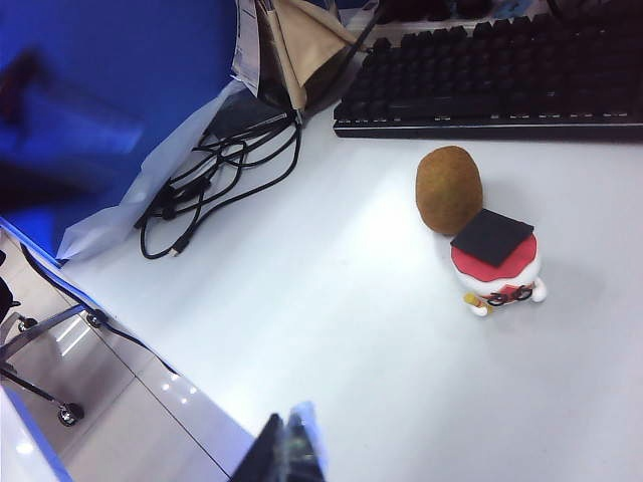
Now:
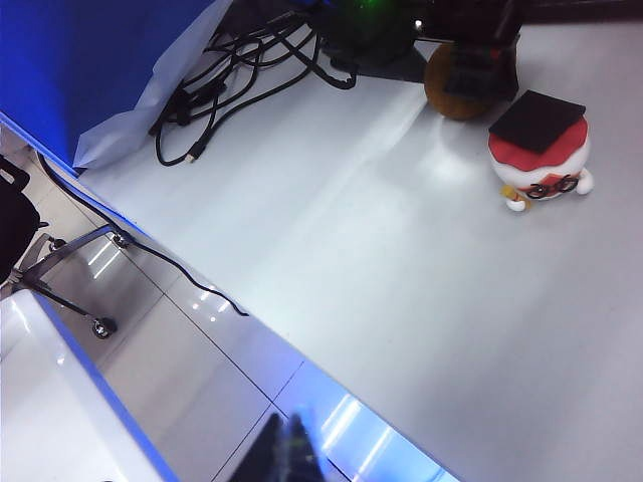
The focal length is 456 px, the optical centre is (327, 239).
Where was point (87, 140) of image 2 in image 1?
[73, 233]
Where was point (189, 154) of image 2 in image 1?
[172, 248]
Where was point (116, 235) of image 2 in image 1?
[89, 314]
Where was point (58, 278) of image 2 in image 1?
[25, 360]
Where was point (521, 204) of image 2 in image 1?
[484, 310]
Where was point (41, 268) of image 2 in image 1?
[9, 350]
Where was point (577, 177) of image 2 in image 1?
[531, 287]
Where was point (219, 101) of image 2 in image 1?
[204, 198]
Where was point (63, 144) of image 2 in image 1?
[49, 237]
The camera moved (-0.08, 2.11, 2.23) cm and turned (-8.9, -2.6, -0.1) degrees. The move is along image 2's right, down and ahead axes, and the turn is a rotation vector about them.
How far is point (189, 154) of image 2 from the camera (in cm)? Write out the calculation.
In image 1: (172, 248)
Lens distortion: small
With the camera's turn undone = (172, 248) rotated by (8.9, 2.6, 0.1) degrees = (194, 177)
Disparity in y = 177 - 154 = 23 px
Pixels from centre = 177 - 239 = -62 px
Depth = (focal length * move down - pixels from centre * move ahead) / disparity = (456 * 2.11 - (-62) * 2.23) / 23 = (962.16 - (-138.26)) / 23 = 1100.42 / 23 = 47.8 cm
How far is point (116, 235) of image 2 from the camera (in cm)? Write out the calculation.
In image 1: (89, 314)
Lens distortion: small
With the camera's turn undone = (89, 314) rotated by (8.9, 2.6, 0.1) degrees = (118, 241)
Disparity in y = 241 - 235 = 6 px, too small to triangulate
Depth ~ 182.0 cm
